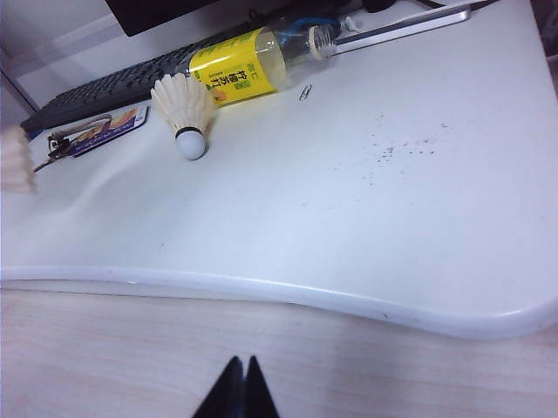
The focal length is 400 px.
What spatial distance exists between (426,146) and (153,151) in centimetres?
29.8

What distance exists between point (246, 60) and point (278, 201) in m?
0.191

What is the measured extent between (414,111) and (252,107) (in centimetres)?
18.5

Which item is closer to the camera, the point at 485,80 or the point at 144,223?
the point at 485,80

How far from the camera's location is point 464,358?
207 millimetres

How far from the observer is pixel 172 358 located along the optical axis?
28.7 cm

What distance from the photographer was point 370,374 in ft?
0.723

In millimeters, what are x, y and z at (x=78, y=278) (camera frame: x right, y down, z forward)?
(-166, 57, 322)

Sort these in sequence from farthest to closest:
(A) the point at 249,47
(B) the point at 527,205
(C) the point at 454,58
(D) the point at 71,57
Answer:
(D) the point at 71,57 > (A) the point at 249,47 > (C) the point at 454,58 > (B) the point at 527,205

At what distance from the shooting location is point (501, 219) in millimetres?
192

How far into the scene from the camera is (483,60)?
304mm

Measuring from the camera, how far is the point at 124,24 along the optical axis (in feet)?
1.848

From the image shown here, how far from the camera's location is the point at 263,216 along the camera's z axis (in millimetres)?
270

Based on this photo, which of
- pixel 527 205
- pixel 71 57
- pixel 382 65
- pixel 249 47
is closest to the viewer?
pixel 527 205

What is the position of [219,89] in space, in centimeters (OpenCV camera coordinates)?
(-7.1, -12.9, 43.4)

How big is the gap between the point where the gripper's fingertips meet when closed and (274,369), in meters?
0.163

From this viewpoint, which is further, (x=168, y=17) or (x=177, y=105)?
(x=168, y=17)

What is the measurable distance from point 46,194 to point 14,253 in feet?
0.338

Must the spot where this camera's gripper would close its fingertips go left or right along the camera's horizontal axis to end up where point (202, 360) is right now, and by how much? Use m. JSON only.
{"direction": "left", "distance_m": 0.047}

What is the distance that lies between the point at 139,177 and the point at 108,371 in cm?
18.5

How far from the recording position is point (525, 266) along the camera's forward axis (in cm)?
16.9

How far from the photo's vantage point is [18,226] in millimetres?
429

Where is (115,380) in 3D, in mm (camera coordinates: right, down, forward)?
(-124, 127, 293)

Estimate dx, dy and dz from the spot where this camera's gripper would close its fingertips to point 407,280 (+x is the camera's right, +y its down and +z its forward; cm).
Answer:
(6.7, -0.3, 9.2)

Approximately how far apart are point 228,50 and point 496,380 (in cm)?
36.3

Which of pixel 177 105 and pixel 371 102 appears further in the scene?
pixel 177 105

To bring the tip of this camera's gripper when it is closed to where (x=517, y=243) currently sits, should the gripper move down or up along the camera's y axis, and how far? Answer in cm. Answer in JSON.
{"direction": "up", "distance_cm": 2.1}
